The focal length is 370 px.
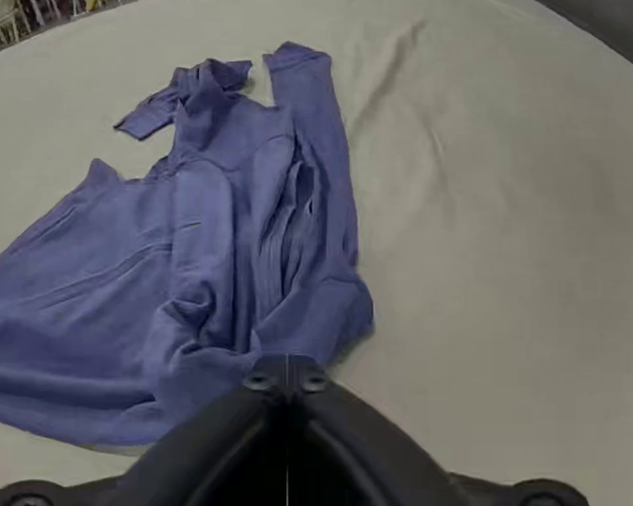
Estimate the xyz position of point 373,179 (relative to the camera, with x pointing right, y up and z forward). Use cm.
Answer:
(5.4, 6.7, 33.8)

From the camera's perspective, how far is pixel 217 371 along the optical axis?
6.98 inches

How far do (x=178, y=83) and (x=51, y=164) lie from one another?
8.59 inches

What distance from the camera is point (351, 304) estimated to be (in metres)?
0.253

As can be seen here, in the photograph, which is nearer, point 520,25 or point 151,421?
point 151,421

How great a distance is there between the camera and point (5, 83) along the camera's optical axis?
0.698m

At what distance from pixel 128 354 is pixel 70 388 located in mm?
54

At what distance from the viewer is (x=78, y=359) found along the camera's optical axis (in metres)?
0.240

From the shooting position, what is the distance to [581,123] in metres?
0.370

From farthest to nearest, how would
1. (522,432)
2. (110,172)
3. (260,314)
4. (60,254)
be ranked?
(110,172) > (60,254) > (260,314) > (522,432)

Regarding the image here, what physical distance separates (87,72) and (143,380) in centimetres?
69.7

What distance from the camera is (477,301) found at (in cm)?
25.4

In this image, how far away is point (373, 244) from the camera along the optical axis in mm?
294

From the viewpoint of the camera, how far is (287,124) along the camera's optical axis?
0.378 meters

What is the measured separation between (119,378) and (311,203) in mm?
206

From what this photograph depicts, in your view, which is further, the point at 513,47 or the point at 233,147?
the point at 513,47

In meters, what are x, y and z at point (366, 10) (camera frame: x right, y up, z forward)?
(0.114, 0.498, 0.657)

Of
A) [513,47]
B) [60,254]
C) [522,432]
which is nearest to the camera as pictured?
[522,432]

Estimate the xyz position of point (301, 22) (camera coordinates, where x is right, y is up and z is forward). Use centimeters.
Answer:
(-2.3, 45.0, 63.2)

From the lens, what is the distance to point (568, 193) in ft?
1.003

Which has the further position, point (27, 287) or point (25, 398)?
point (27, 287)

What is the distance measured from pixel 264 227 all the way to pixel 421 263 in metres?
0.126

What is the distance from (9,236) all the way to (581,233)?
1.931 ft
